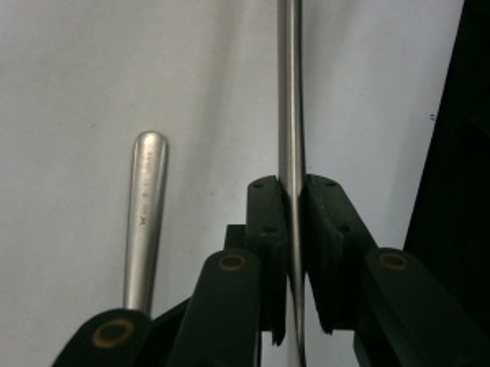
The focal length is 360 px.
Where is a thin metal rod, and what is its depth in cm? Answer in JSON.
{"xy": [148, 192], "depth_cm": 14.9}
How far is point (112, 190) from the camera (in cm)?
14.7
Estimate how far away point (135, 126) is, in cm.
15.0
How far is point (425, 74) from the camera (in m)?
0.17
